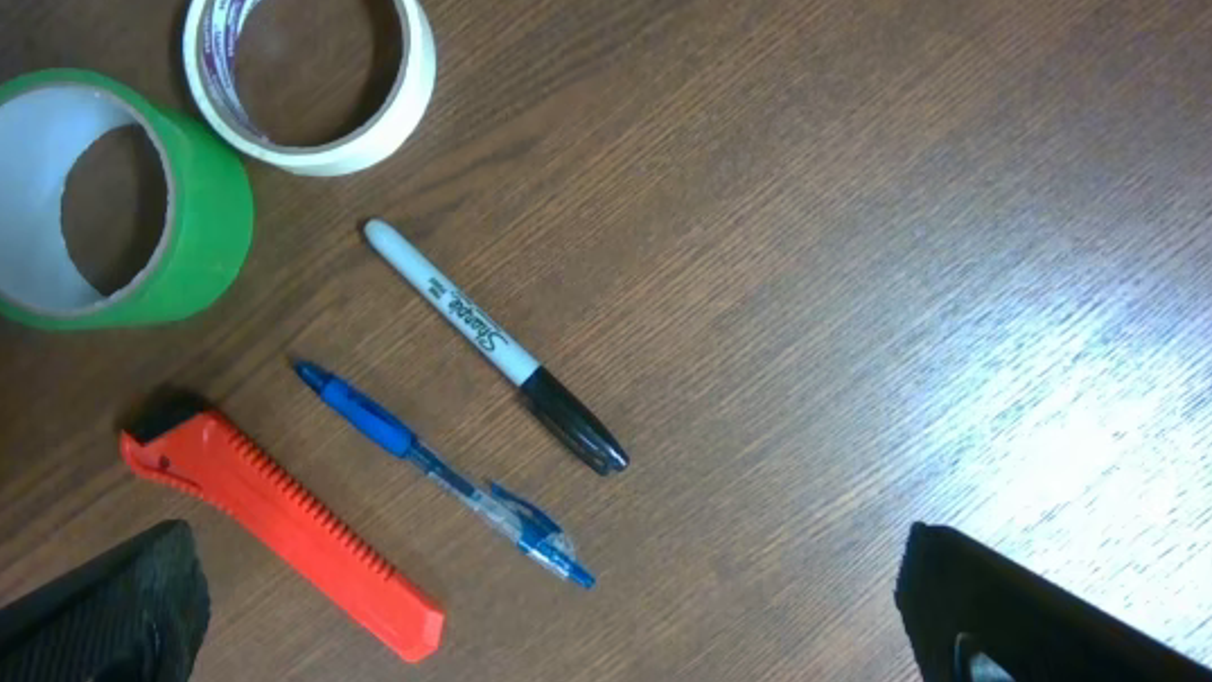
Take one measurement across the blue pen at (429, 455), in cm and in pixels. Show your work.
Actual size ≈ 14.2 cm
Opposite edges: (303, 361), (593, 577)
Size in the image = √((593 − 303)² + (577 − 361)²) = 362 px
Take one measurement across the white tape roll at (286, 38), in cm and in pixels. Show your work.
Actual size ≈ 9.4 cm
Opposite edges: (191, 1), (429, 94)
Size in the image = √((429 − 191)² + (94 − 1)²) = 256 px
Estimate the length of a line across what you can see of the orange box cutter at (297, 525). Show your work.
Actual size ≈ 14.7 cm
Opposite edges: (140, 415), (441, 626)
Size in the image = √((441 − 140)² + (626 − 415)²) = 368 px
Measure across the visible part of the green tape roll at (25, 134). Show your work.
Actual size ≈ 8.5 cm
Opposite edges: (94, 75), (94, 326)
Size in the image = 326 − 75 = 251 px
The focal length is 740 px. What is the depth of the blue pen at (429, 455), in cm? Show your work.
Depth = focal length × actual size / size in the image = 740 × 14.2 / 362 = 29.0 cm
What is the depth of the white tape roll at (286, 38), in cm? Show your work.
Depth = focal length × actual size / size in the image = 740 × 9.4 / 256 = 27.2 cm
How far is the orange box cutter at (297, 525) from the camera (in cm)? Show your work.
Depth = focal length × actual size / size in the image = 740 × 14.7 / 368 = 29.6 cm
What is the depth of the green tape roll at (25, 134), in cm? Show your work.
Depth = focal length × actual size / size in the image = 740 × 8.5 / 251 = 25.1 cm
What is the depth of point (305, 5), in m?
0.29
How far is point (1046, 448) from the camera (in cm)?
27.8
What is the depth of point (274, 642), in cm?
29.5
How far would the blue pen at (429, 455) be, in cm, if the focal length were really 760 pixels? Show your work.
Depth = focal length × actual size / size in the image = 760 × 14.2 / 362 = 29.8 cm
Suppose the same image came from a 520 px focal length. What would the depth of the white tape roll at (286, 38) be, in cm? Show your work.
Depth = focal length × actual size / size in the image = 520 × 9.4 / 256 = 19.1 cm
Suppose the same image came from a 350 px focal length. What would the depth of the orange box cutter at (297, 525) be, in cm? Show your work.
Depth = focal length × actual size / size in the image = 350 × 14.7 / 368 = 14.0 cm
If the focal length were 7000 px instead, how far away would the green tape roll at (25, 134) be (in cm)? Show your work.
Depth = focal length × actual size / size in the image = 7000 × 8.5 / 251 = 237.1 cm
